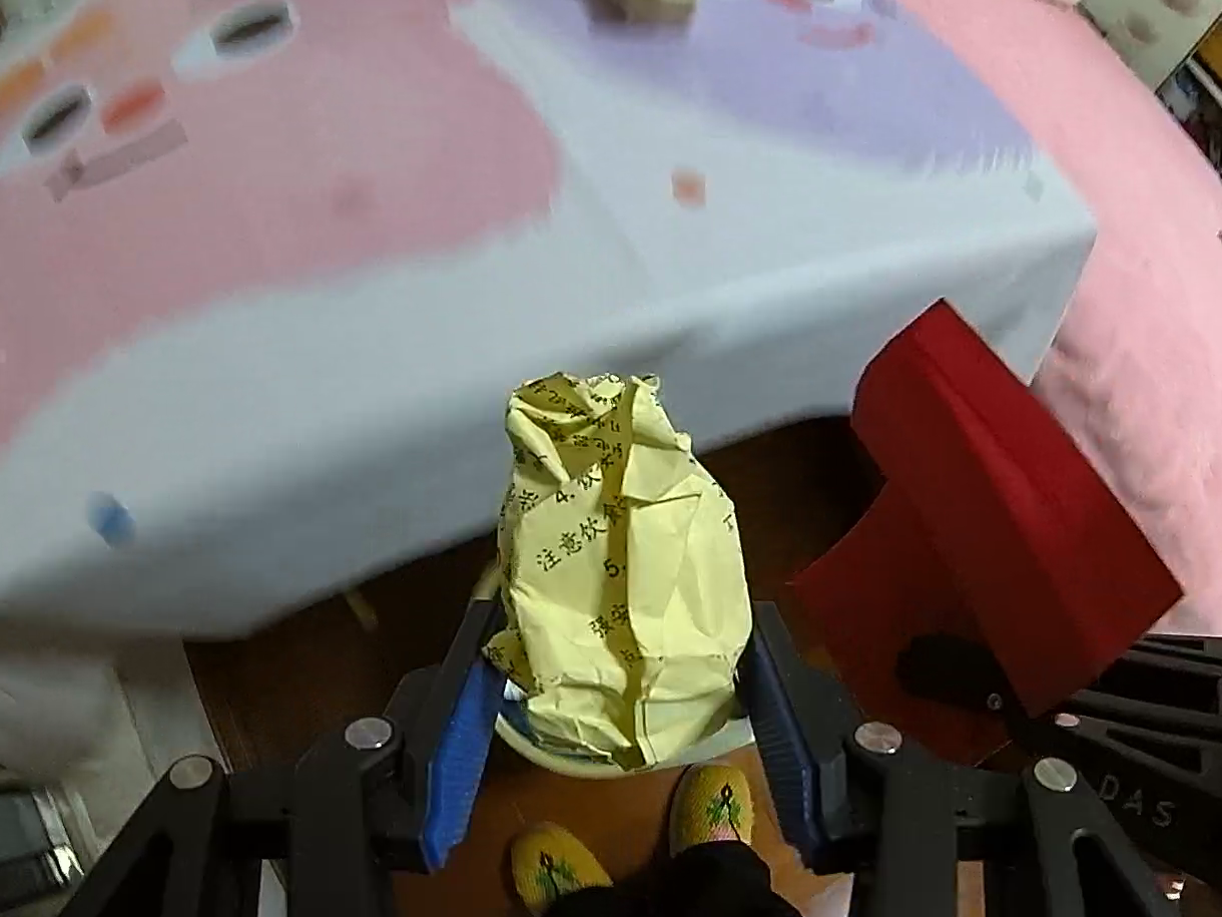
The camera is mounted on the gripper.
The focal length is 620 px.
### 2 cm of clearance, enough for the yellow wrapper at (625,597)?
no

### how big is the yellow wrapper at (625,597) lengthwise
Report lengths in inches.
2.4 in

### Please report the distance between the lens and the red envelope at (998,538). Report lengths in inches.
3.9 in

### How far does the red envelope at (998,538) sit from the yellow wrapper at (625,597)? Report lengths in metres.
0.070 m

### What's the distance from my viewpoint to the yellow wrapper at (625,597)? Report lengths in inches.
3.6 in

